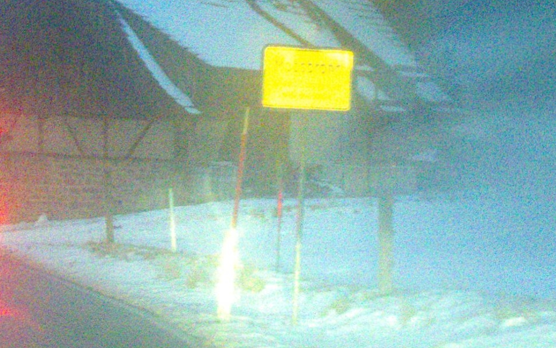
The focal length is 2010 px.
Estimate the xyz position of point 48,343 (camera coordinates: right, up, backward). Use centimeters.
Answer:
(-209, -152, -1816)

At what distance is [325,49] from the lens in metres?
20.3

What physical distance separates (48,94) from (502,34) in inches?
1488

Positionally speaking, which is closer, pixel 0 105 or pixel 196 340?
pixel 196 340

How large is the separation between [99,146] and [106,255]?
22843 millimetres

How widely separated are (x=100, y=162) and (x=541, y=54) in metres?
36.9

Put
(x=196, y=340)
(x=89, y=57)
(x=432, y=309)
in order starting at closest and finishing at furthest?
(x=432, y=309) < (x=196, y=340) < (x=89, y=57)

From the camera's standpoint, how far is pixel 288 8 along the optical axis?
20.2m

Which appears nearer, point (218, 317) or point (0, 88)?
point (218, 317)

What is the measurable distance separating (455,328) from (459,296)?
288 cm

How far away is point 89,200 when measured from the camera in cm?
5667

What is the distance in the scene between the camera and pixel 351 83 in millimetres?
20350

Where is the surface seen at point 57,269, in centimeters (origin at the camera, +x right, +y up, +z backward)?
(-363, -156, -3280)

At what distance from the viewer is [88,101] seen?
56.6m

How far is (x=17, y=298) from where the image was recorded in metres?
24.5

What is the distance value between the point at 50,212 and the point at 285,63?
3739cm

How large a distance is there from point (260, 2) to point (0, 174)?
30.2 metres

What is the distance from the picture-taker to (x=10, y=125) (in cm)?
5363

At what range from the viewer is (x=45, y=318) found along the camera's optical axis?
21158 millimetres

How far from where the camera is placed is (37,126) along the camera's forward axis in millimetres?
57021

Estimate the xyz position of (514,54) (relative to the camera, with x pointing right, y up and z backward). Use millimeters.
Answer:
(2363, 1180, -20179)

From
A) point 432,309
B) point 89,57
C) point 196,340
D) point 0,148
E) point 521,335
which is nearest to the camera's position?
point 521,335

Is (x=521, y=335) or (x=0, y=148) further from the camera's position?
(x=0, y=148)
